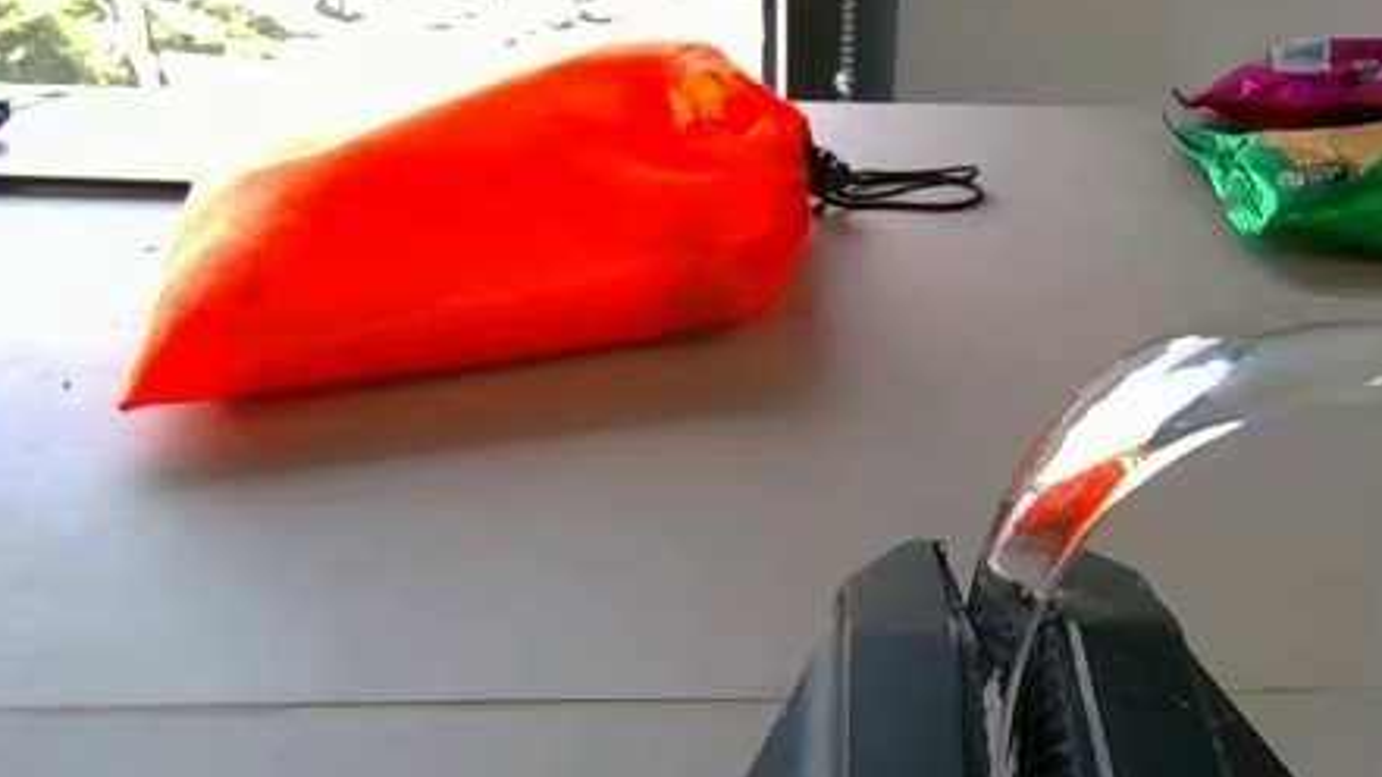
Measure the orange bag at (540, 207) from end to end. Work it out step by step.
Physical span ≈ 15.8 cm
Edges: (168, 265), (806, 167)
Apparent span = √((806 - 168)² + (265 - 167)²) = 645 px
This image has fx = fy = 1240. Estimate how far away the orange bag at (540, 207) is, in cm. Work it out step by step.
Depth = focal length × physical span / apparent span = 1240 × 15.8 / 645 = 30.4 cm
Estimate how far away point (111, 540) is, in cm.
23.4
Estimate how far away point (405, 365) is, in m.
0.289
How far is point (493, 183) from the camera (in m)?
0.293
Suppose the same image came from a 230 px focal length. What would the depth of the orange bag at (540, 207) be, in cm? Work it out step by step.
Depth = focal length × physical span / apparent span = 230 × 15.8 / 645 = 5.6 cm
